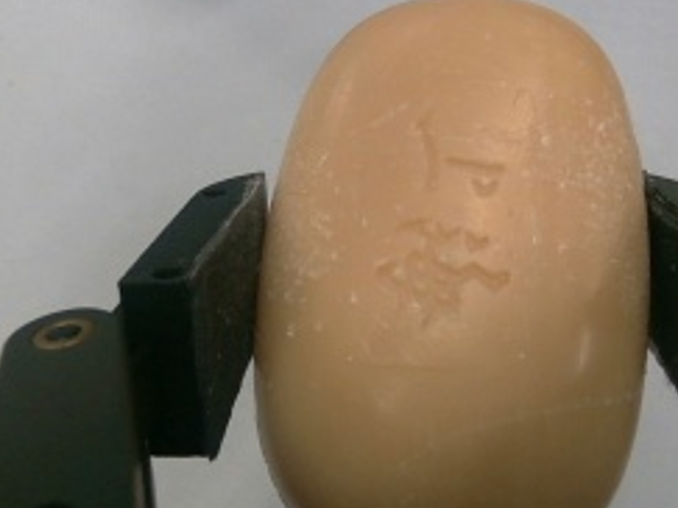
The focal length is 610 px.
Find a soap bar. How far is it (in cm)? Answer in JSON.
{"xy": [453, 274], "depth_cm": 7.8}
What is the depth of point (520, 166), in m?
0.083
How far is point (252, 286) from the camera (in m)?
0.094
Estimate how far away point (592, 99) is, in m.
0.093
